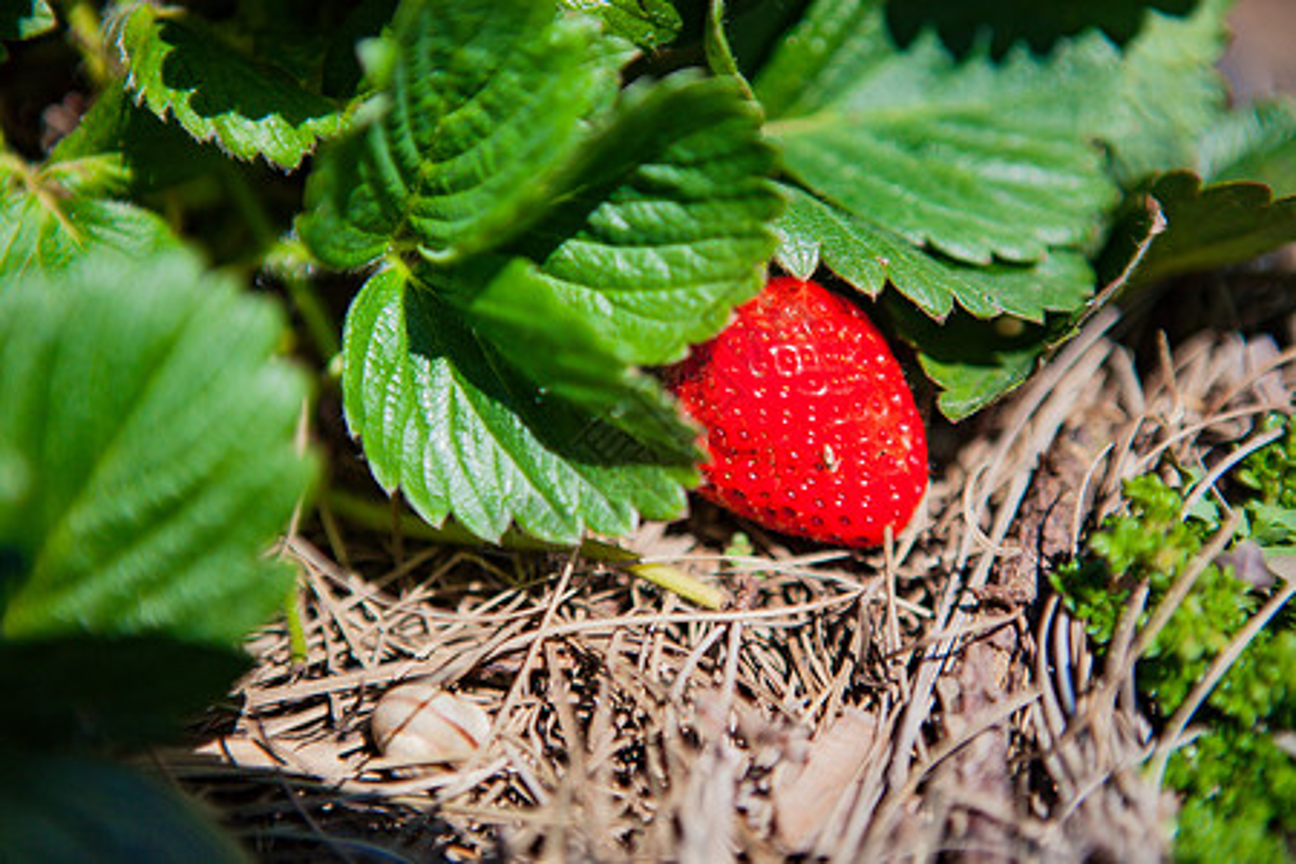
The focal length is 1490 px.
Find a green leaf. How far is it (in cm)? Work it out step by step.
Position in the image: (485, 427)
Opposite edges: (347, 341), (672, 516)
Span in the image = sqrt((672 - 347)^2 + (516 - 341)^2) = 369 px
Real span: about 4.2 cm
Depth = focal length * real span / span in the image = 1490 * 4.2 / 369 = 17.0 cm
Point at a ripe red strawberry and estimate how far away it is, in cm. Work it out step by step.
Position in the image: (807, 419)
Opposite edges: (738, 309), (882, 537)
Span in the image = sqrt((882 - 738)^2 + (537 - 309)^2) = 270 px
Real span: about 3.3 cm
Depth = focal length * real span / span in the image = 1490 * 3.3 / 270 = 18.2 cm
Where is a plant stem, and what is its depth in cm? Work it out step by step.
Position in the image: (522, 545)
Opposite edges: (324, 502), (724, 594)
Span in the image = sqrt((724 - 324)^2 + (594 - 502)^2) = 410 px
Real span: about 5.4 cm
Depth = focal length * real span / span in the image = 1490 * 5.4 / 410 = 19.6 cm
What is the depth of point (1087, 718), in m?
0.169
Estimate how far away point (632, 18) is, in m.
0.180
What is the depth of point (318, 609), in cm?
18.9
